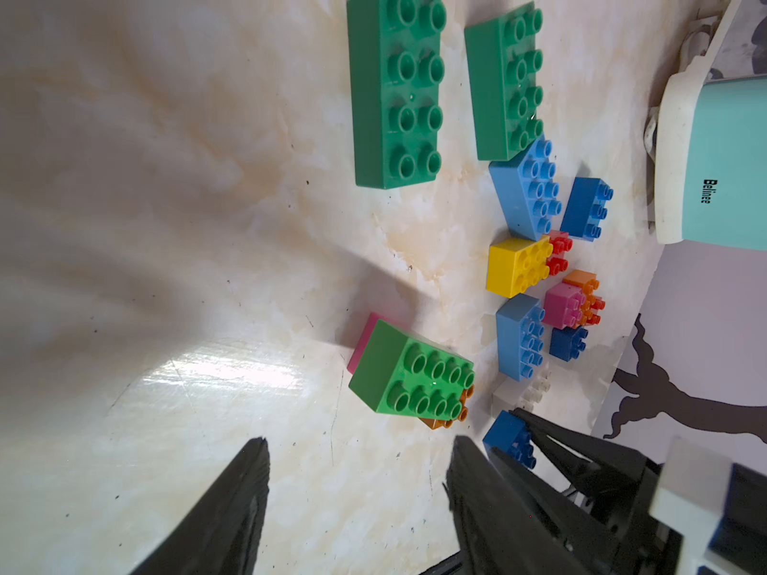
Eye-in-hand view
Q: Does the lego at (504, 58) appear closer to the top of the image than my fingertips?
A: Yes.
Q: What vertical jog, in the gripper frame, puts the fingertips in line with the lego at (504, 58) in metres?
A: up: 0.106
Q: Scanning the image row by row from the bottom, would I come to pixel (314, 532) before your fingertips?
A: Yes.
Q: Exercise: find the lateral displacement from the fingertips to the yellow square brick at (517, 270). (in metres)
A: right: 0.108
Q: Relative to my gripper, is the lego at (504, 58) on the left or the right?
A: right
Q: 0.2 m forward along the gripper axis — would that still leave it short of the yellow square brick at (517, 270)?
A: No.
